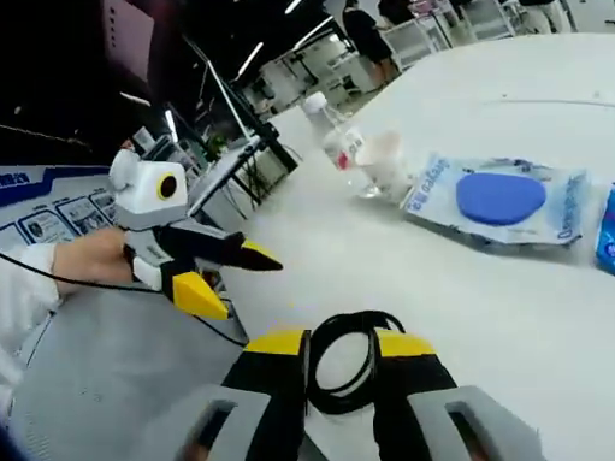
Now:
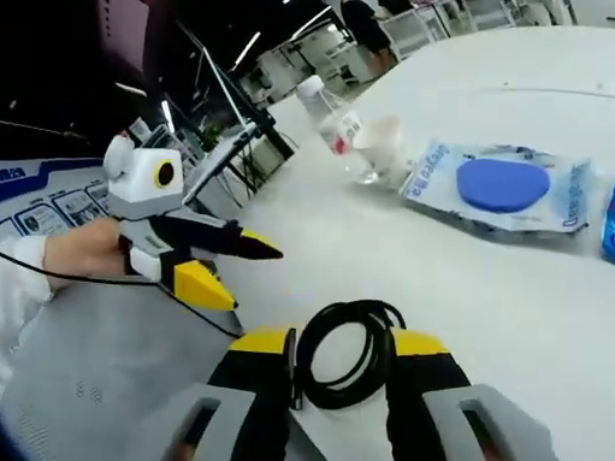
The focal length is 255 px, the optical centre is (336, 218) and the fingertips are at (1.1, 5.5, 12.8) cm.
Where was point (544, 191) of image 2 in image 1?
[540, 204]
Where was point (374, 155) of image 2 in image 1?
[376, 171]
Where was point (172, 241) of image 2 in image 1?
[174, 251]
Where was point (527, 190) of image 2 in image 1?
[524, 203]
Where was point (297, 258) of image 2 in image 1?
[300, 270]
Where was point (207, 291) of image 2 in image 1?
[204, 302]
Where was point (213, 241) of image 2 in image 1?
[217, 252]
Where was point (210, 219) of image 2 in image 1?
[213, 231]
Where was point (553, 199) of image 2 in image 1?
[548, 211]
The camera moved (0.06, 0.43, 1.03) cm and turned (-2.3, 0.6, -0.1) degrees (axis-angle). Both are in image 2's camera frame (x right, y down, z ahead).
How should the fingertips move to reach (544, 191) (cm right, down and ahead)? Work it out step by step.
Same point in image 1: (540, 204)
Lens distortion: too large to triangulate
Depth ≈ 18.3 cm
Right of the camera ≈ 19.9 cm
Down from the camera ≈ -2.6 cm
From the fingertips = (right, down, depth) - fingertips = (19.9, -2.6, 18.3) - (1.1, 5.5, 12.8) = (18.8, -8.1, 5.5) cm
Would closing now pinch that exact spot? no
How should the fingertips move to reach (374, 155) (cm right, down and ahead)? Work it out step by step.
Same point in image 1: (376, 171)
Lens distortion: small
Corrected for the turn = (376, 171) rotated by (2.3, -0.6, 0.1) degrees = (374, 160)
Shift in y = 160 - 155 = 5 px, too small to triangulate
Depth ≈ 29.3 cm
Right of the camera ≈ 4.5 cm
Down from the camera ≈ -7.5 cm
From the fingertips = (right, down, depth) - fingertips = (4.5, -7.5, 29.3) - (1.1, 5.5, 12.8) = (3.4, -13.0, 16.5) cm
Would closing now pinch that exact spot? no
